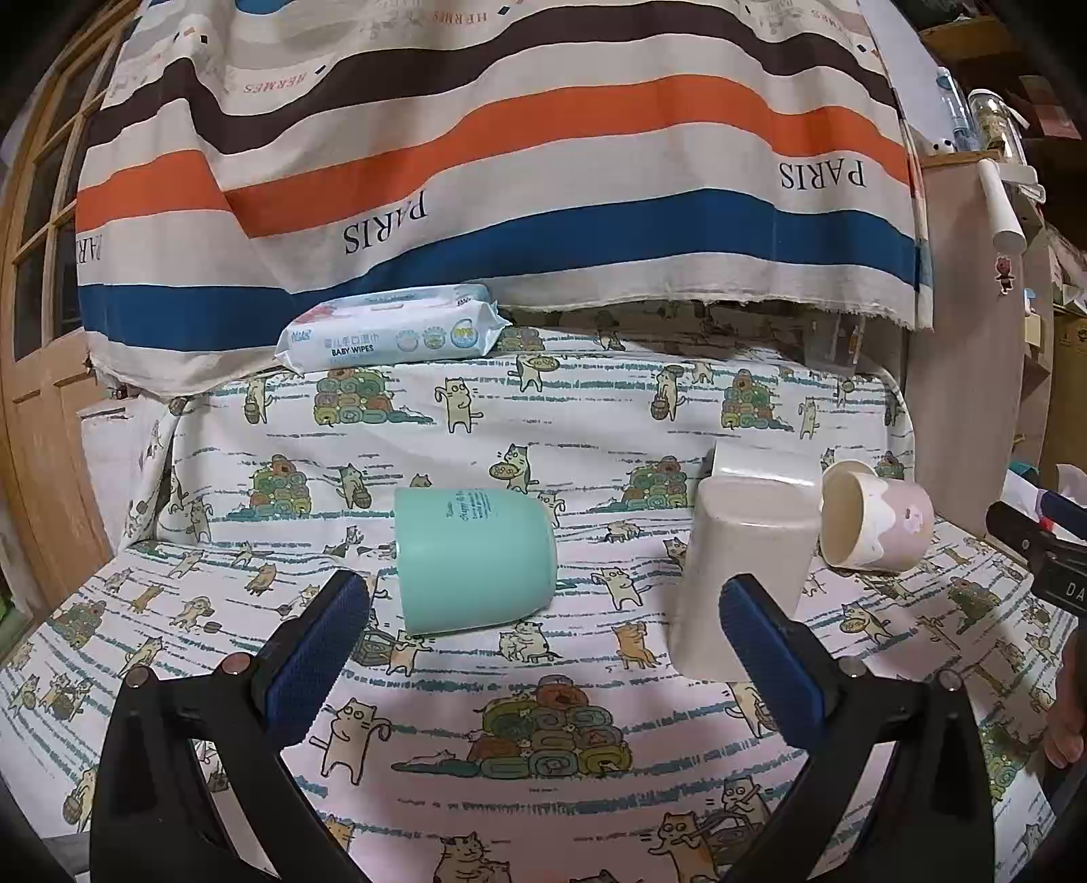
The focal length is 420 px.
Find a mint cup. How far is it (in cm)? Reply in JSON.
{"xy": [477, 562], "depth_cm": 21.3}
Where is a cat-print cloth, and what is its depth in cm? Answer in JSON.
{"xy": [549, 746], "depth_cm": 16.4}
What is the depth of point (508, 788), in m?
0.14
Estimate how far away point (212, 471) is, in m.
0.34
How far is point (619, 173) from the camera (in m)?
0.34
